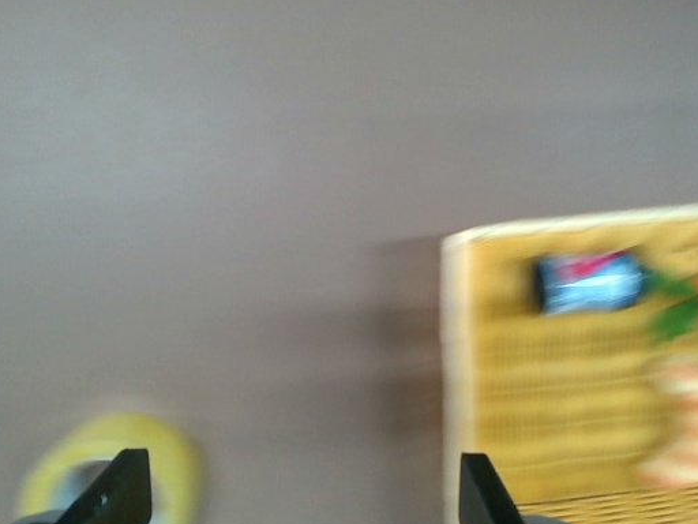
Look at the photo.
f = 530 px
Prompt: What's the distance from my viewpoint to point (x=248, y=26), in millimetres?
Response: Around 406 millimetres.

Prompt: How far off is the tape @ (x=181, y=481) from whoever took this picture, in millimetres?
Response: Around 415 millimetres.

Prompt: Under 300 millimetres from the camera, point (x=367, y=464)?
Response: No.

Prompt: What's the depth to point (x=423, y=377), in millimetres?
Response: Around 440 millimetres.

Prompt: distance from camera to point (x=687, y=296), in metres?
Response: Around 0.444 metres.

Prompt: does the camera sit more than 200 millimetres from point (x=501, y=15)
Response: Yes.

